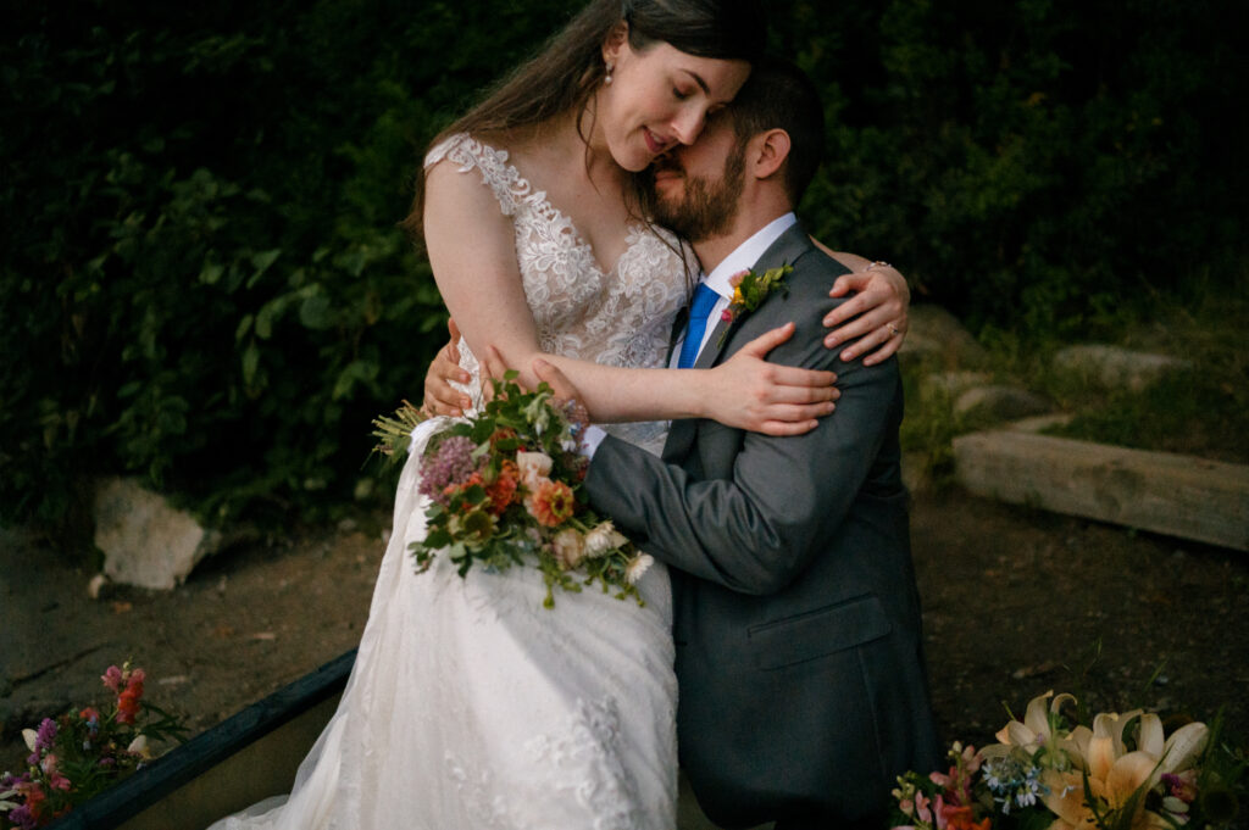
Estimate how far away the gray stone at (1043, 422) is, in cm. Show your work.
Edge pixels: (1004, 426), (1074, 417)
Real size ≈ 31.2 cm
Apparent size = sqrt((1074 - 1004)^2 + (426 - 417)^2) = 71 px
Focal length ≈ 1040 px
Distance = focal length * real size / apparent size = 1040 * 31.2 / 71 = 457.0 cm
